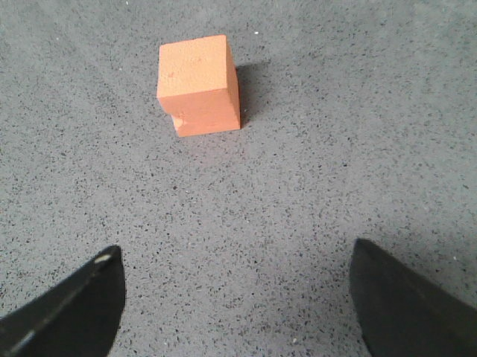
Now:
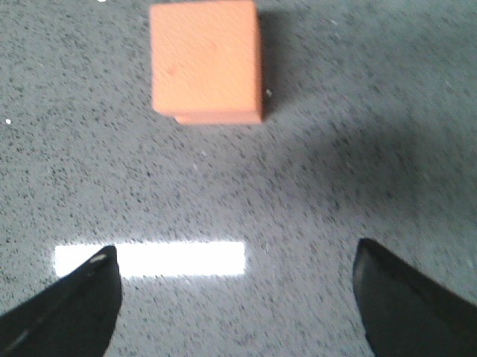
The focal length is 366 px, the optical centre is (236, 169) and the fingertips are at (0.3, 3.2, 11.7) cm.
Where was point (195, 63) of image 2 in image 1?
[187, 69]
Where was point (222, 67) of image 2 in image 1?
[204, 69]
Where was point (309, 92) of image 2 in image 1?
[275, 106]
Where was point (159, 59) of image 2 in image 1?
[163, 70]
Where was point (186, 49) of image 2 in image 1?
[181, 63]
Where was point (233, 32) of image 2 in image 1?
[212, 50]
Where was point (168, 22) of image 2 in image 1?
[170, 51]
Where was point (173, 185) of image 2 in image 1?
[171, 180]
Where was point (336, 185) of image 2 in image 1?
[302, 163]
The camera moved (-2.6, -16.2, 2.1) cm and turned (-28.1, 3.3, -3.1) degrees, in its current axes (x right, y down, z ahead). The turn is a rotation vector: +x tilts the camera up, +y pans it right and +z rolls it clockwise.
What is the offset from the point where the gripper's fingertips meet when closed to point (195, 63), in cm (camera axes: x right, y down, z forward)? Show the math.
Match in image 1: (187, 69)
Lens distortion: small
With the camera's turn undone = (187, 69) rotated by (28.1, -3.3, 3.1) degrees = (158, -184)
Disparity in y = -184 − 63 = -247 px
Pixels from centre = -184 − 169 = -353 px
Depth = (focal length × move down − pixels from centre × move ahead) ÷ disparity = (366 × (-16.2) − (-353) × 2.1) ÷ (-247) = (-5929.2 − (-741.3)) ÷ (-247) = -5187.9 ÷ (-247) = 21.0 cm
Right of the camera = (x − centre x) × depth ÷ focal length = (195 − 236) × 21.0 ÷ 366 = -2.4 cm
Down from the camera = (y − centre y) × depth ÷ focal length = (63 − 169) × 21.0 ÷ 366 = -6.1 cm
From the fingertips = (right, down, depth) − fingertips = (-2.4, -6.1, 21.0) − (0.3, 3.2, 11.7) = (-2.7, -9.3, 9.3) cm
Between the fingers? no
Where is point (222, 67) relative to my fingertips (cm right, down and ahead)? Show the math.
Match in image 1: (204, 69)
Lens distortion: small
With the camera's turn undone = (204, 69) rotated by (28.1, -3.3, 3.1) degrees = (181, -182)
Disparity in y = -182 − 67 = -249 px
Pixels from centre = -182 − 169 = -351 px
Depth = (focal length × move down − pixels from centre × move ahead) ÷ disparity = (366 × (-16.2) − (-351) × 2.1) ÷ (-249) = (-5929.2 − (-737.1)) ÷ (-249) = -5192.1 ÷ (-249) = 20.9 cm
Right of the camera = (x − centre x) × depth ÷ focal length = (222 − 236) × 20.9 ÷ 366 = -0.8 cm
Down from the camera = (y − centre y) × depth ÷ focal length = (67 − 169) × 20.9 ÷ 366 = -5.8 cm
From the fingertips = (right, down, depth) − fingertips = (-0.8, -5.8, 20.9) − (0.3, 3.2, 11.7) = (-1.1, -9.0, 9.2) cm
Between the fingers? no
